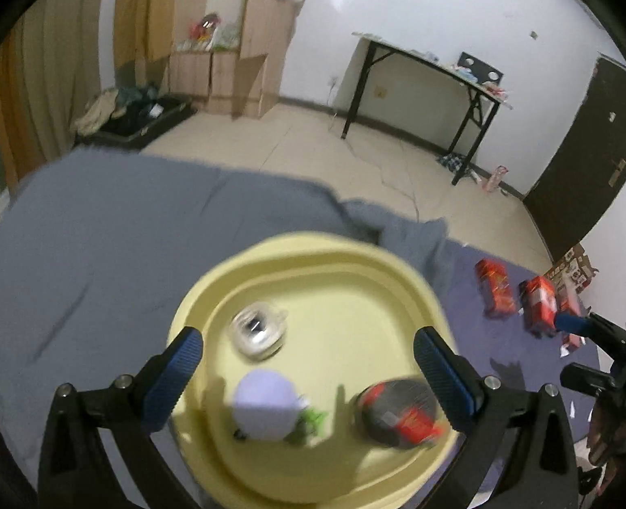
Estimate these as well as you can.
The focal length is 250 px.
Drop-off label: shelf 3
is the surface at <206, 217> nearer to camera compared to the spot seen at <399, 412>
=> no
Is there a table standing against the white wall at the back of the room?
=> Yes, there is.
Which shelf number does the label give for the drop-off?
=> The label says it should go on shelf 3.
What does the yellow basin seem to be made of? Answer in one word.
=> Plastic
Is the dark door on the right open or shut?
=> It's shut.
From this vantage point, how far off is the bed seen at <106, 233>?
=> 0.230m
